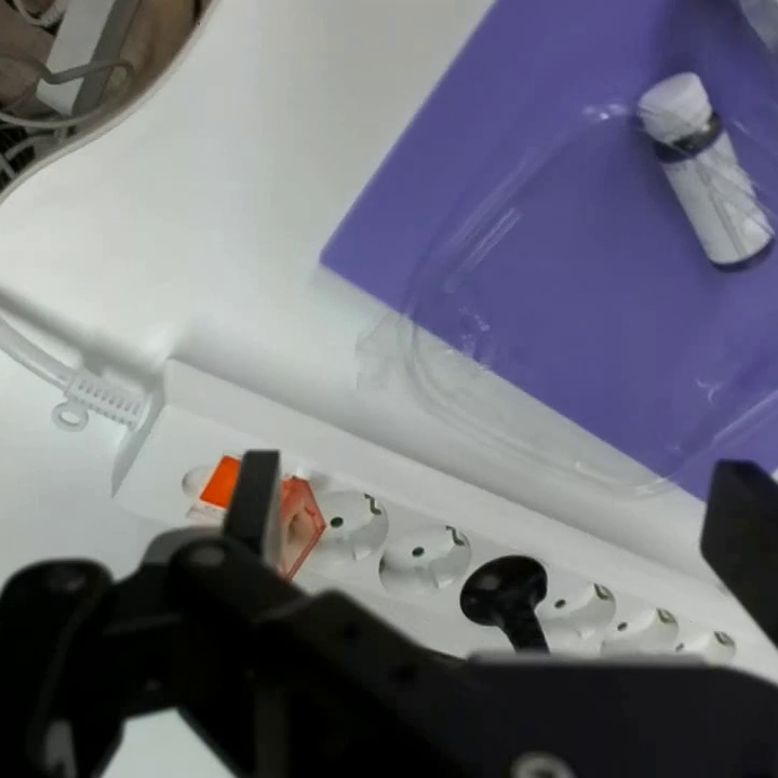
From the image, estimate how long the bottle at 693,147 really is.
Approximately 8.1 centimetres.
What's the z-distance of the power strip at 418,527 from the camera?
Approximately 32.6 centimetres.
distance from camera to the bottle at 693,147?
Approximately 28.4 centimetres.
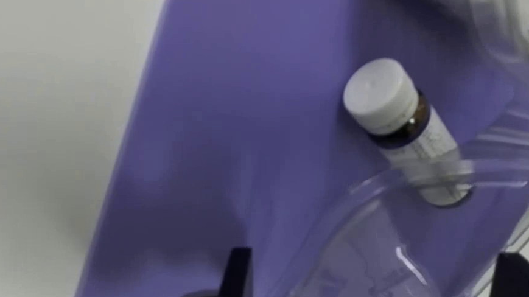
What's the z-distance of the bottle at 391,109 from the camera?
Approximately 14.7 centimetres.
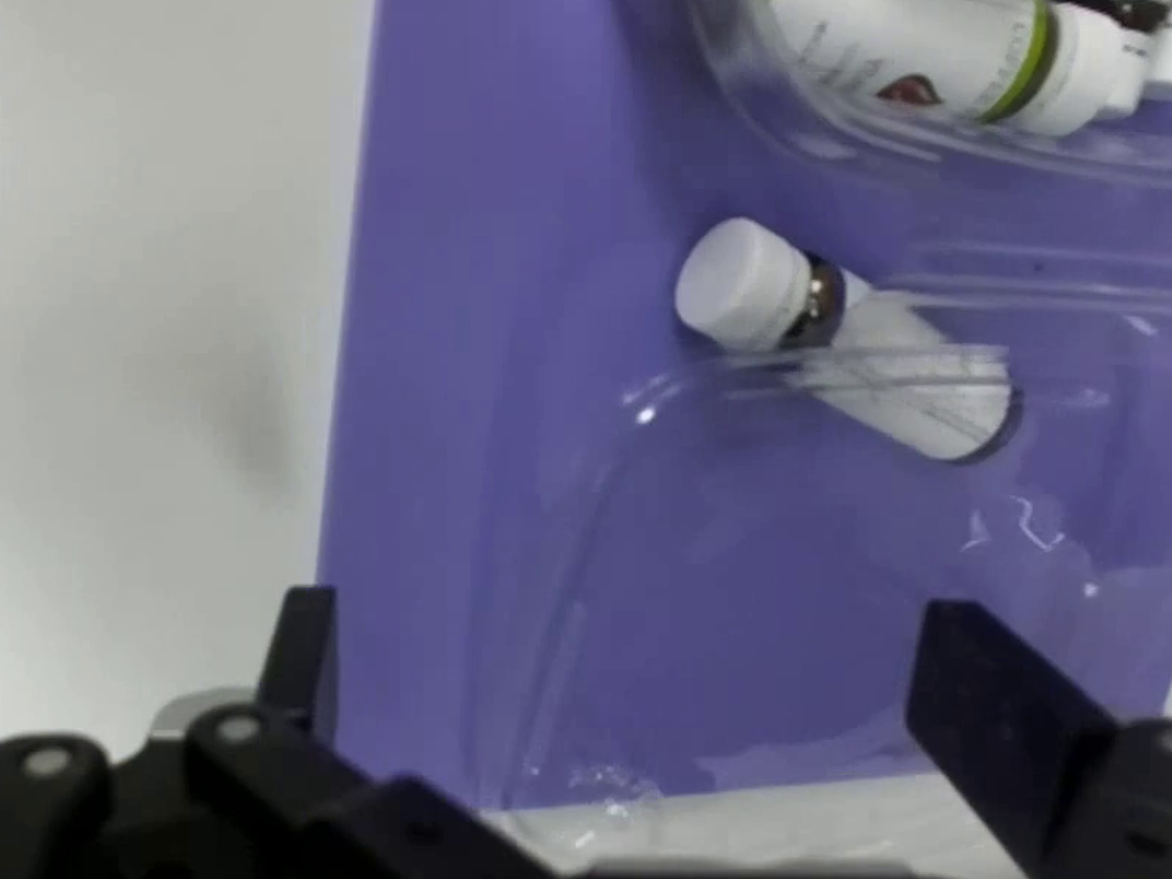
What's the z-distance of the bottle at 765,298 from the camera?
Approximately 19.8 centimetres.
